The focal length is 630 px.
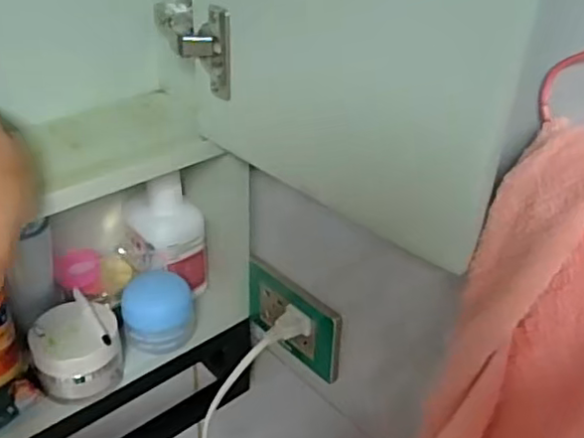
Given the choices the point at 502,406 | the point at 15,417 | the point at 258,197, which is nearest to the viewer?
the point at 502,406

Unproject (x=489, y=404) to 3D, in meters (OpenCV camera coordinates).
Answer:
(0.109, 0.103, 0.350)

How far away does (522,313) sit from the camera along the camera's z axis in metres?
0.308

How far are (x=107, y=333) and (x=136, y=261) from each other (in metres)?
0.094

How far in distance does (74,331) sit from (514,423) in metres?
0.323

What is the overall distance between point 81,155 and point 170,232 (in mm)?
120

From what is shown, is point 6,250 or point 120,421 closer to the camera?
point 6,250

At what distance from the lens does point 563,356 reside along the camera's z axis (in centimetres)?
29.7

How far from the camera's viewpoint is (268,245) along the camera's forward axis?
0.560 metres

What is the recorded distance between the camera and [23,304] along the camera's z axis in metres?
0.500

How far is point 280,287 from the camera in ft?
1.798

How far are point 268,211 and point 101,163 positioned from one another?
158mm

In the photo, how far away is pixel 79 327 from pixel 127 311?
0.045m

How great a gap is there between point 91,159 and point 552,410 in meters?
0.331

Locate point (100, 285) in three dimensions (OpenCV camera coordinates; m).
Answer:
(-0.176, 0.061, 0.573)

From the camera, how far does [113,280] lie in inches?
23.21

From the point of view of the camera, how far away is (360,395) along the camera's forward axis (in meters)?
0.746

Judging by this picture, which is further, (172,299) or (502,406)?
(172,299)

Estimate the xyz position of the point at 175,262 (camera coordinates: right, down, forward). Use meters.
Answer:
(-0.103, 0.039, 0.553)

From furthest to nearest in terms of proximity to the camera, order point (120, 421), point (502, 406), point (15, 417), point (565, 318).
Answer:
point (120, 421), point (15, 417), point (502, 406), point (565, 318)

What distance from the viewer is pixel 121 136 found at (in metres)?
0.476

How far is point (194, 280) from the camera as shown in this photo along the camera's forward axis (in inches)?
22.83
